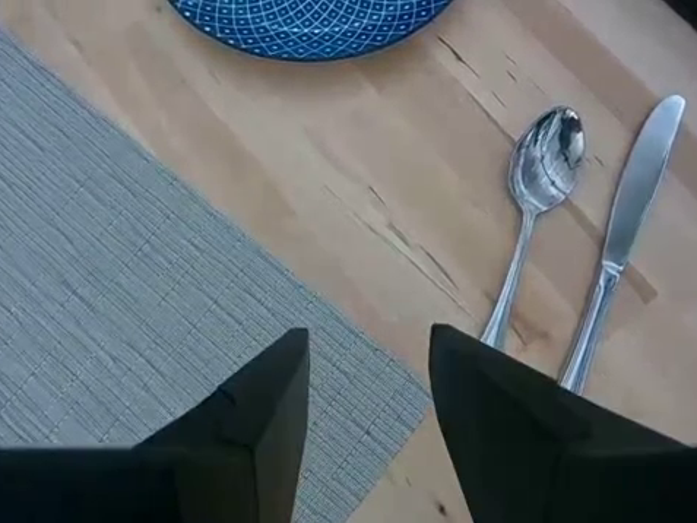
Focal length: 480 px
> Which horizontal and vertical shift centers the end effector on the plate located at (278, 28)? Report lengths in millimeters.
Left by 37 mm; up by 89 mm
> How far from the tips of my gripper is the spoon? Report lengths in millimeters.
209 mm
> Operator question: how far should I jog the arm left/right and up/down to center on the knife? Report lengths in millimeters.
Right by 181 mm; up by 16 mm
